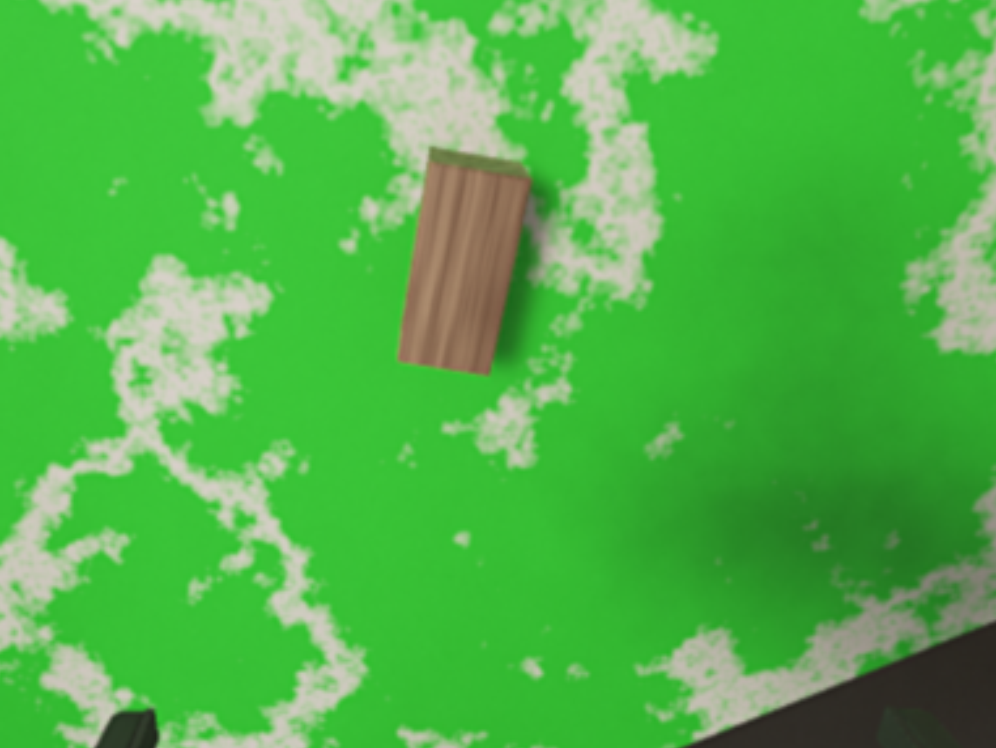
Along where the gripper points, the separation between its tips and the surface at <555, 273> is 310 mm.
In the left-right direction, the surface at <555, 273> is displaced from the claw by 52 mm right.
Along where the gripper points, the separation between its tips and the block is 260 mm.
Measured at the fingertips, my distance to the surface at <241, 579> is 382 mm.
